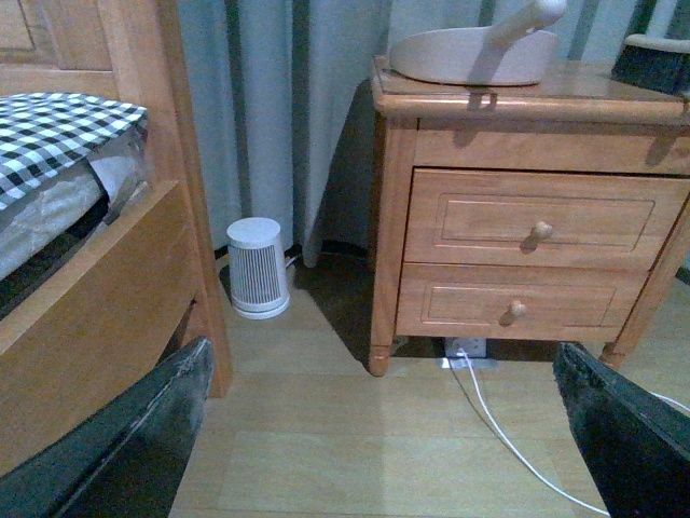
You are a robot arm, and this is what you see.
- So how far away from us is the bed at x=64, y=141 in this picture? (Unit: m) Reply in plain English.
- The range from the camera to the bed at x=64, y=141 is 0.366m.
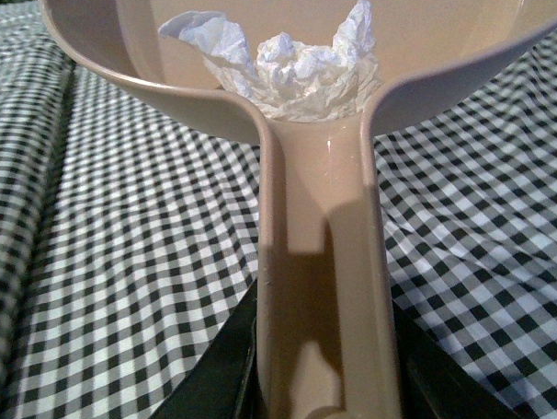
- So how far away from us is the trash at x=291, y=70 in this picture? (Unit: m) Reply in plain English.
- The range from the camera to the trash at x=291, y=70 is 0.132m.
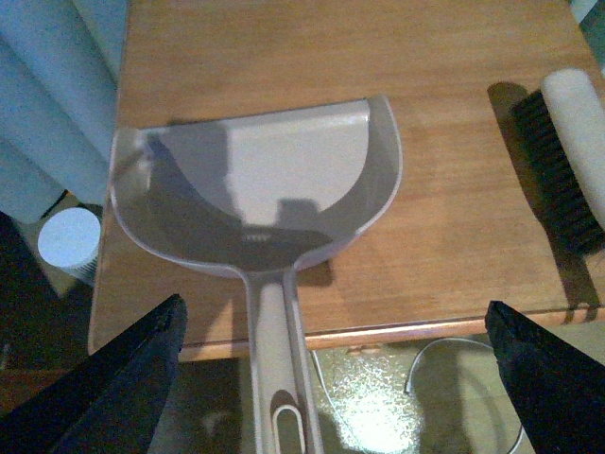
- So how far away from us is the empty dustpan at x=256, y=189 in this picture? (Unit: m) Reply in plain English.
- The range from the camera to the empty dustpan at x=256, y=189 is 0.329m.
